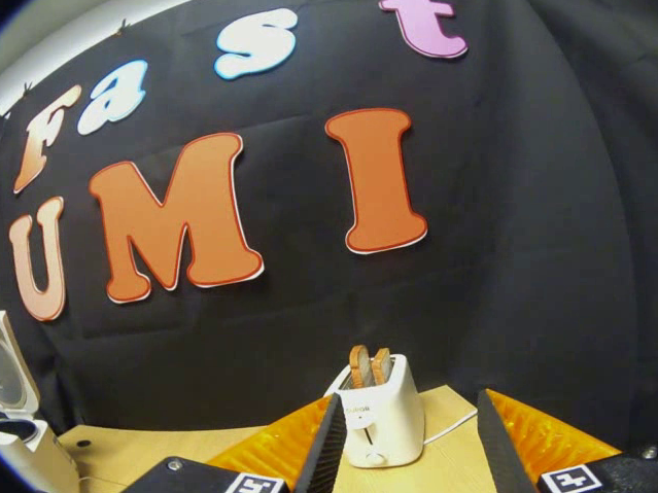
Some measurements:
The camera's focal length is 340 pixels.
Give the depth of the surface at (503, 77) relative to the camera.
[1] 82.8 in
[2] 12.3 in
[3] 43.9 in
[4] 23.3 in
4
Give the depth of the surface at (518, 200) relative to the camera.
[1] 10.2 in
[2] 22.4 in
2
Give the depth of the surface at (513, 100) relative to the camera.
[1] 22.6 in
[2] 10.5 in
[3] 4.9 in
1
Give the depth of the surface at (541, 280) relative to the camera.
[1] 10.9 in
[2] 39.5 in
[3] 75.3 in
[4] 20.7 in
4
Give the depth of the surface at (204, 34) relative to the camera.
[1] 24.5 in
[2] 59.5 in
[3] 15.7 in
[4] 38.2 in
1
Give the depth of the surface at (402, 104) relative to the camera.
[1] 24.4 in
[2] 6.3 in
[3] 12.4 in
1
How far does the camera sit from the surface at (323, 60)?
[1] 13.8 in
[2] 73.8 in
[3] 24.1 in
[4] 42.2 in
3
